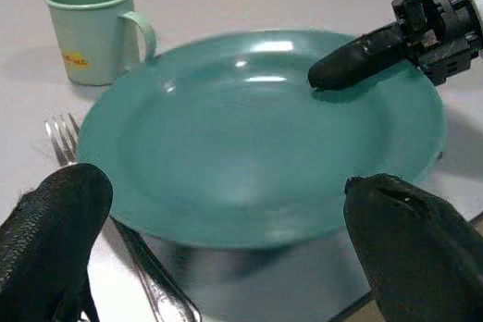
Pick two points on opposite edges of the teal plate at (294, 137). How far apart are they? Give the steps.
Actual size ≈ 21.6 cm
Endpoints: (78, 148), (444, 131)
Size in pixels = sqrt((444 - 78)^2 + (148 - 131)^2) = 366 px
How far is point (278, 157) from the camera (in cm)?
25.2
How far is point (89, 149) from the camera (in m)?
0.244
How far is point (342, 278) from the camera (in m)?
0.205
